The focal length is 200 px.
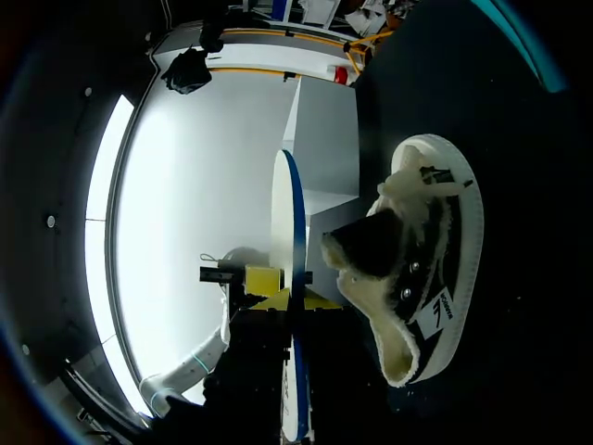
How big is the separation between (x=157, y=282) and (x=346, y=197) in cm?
191.5

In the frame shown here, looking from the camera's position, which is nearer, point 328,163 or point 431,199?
point 431,199

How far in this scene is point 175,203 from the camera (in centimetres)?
151.7

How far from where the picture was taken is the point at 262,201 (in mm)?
1658

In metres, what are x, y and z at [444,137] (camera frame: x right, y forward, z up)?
(0.167, 0.161, 0.094)

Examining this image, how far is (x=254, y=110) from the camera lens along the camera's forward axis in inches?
64.81

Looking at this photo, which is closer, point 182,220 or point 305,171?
point 305,171

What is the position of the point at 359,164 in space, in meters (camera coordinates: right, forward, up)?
(0.130, 0.382, 0.116)

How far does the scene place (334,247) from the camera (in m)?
0.136

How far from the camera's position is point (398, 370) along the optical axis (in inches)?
5.08

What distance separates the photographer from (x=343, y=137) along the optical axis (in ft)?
1.248

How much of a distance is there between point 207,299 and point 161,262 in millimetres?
557

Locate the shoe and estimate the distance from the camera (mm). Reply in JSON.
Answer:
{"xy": [426, 269], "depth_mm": 114}

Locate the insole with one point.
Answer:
(289,223)

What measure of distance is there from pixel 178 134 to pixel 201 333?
1962 millimetres

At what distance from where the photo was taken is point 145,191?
145.6 cm

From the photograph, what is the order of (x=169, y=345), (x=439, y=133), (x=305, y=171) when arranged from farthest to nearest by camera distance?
(x=169, y=345), (x=305, y=171), (x=439, y=133)

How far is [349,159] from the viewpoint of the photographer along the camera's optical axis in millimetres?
379

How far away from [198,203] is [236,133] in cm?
71.9
